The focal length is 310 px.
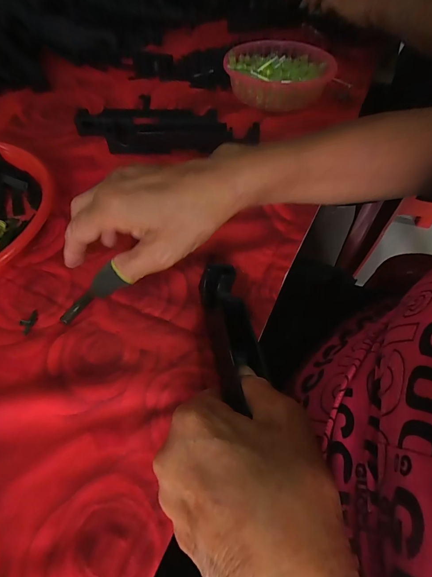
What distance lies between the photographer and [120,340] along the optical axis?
250 millimetres

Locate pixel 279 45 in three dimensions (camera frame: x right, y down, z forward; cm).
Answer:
(10.6, -40.7, 52.4)

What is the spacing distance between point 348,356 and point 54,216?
32.2 centimetres

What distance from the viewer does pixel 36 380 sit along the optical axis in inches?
8.95

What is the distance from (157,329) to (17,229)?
0.635 ft

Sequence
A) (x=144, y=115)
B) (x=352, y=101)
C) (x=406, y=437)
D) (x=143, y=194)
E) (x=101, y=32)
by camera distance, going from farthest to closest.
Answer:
(x=101, y=32)
(x=352, y=101)
(x=144, y=115)
(x=143, y=194)
(x=406, y=437)

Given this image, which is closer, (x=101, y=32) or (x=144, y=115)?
(x=144, y=115)

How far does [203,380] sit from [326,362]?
99 mm

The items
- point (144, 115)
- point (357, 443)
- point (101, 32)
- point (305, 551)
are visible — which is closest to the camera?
point (305, 551)

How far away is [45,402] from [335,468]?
0.194m

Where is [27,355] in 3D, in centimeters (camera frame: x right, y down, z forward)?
(-14.8, 5.3, 24.1)

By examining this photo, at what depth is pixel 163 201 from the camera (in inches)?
8.18

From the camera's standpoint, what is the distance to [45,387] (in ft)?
0.734

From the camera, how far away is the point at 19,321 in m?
0.261

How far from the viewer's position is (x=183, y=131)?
40.3 cm

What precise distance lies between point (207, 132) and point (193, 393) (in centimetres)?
32.3

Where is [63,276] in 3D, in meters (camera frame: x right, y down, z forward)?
(-0.142, -0.011, 0.287)

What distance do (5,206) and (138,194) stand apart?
8.79 inches

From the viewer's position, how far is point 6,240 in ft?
1.024

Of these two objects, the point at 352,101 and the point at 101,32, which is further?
the point at 101,32

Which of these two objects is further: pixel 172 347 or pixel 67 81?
pixel 67 81

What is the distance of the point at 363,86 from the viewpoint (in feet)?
1.902

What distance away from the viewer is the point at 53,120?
46.2cm
